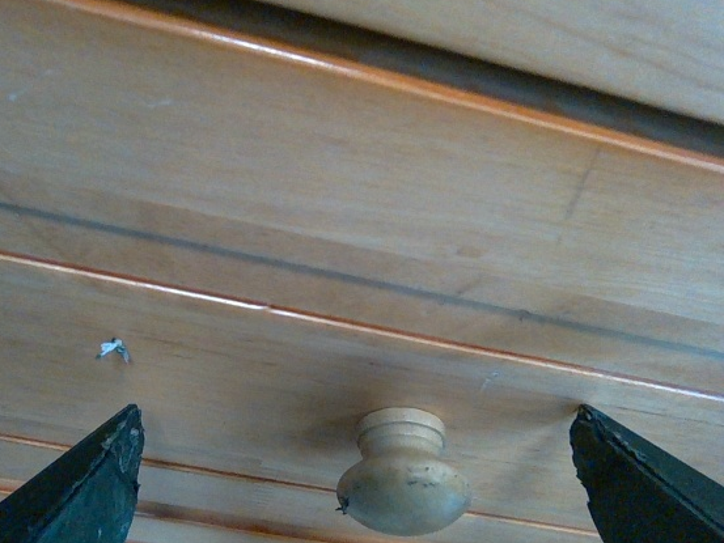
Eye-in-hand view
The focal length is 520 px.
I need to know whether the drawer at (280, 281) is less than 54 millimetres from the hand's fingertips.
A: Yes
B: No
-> A
